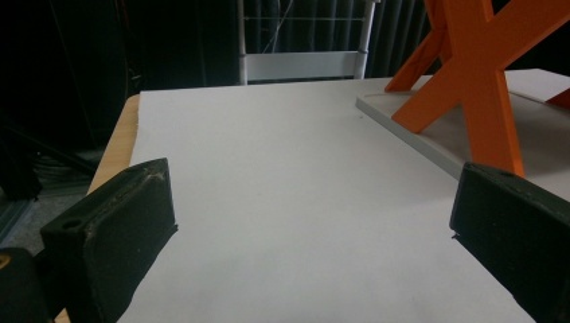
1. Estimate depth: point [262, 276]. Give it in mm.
About 154mm.
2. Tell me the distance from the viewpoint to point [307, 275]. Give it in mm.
Approximately 155mm.
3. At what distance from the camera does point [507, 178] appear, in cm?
8cm.
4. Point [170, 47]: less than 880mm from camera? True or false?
false
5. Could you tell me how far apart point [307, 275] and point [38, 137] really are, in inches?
Approximately 53in.
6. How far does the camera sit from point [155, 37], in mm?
Point [155, 37] sits about 1490mm away.
